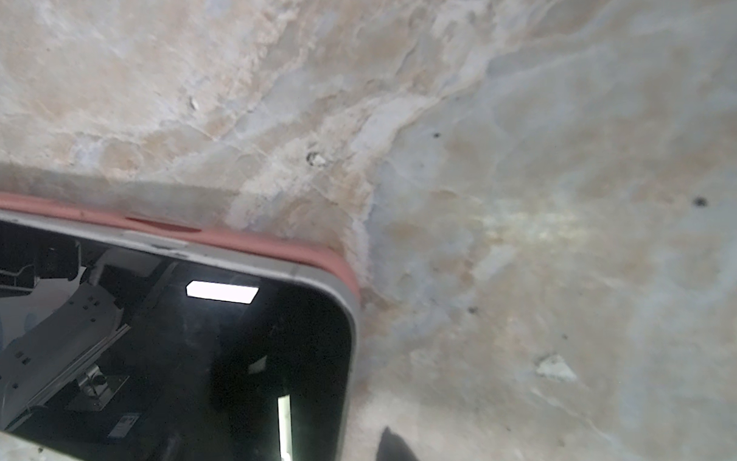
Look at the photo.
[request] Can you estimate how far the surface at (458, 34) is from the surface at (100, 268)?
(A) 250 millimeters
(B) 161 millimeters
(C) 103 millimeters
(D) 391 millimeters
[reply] C
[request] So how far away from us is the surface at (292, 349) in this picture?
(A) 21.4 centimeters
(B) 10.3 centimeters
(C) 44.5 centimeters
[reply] B
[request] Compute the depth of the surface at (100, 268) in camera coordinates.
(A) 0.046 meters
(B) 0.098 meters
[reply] B
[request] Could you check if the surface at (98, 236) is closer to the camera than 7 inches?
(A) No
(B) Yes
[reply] B
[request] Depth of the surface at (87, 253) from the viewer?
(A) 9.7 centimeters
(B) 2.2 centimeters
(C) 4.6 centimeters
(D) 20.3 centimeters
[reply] A
